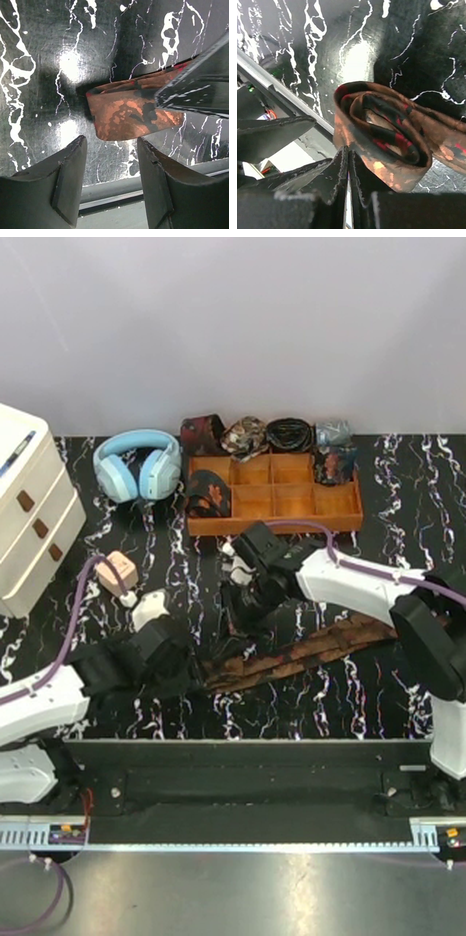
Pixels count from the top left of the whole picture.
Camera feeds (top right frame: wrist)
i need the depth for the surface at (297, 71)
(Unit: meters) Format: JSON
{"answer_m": 0.273}
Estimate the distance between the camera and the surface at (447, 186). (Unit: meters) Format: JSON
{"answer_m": 0.208}
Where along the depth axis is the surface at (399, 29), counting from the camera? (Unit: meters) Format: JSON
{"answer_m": 0.144}
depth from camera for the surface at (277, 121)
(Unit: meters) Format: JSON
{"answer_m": 0.185}
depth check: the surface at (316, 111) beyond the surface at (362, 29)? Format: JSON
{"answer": true}
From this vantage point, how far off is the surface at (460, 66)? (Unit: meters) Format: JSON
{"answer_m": 0.131}
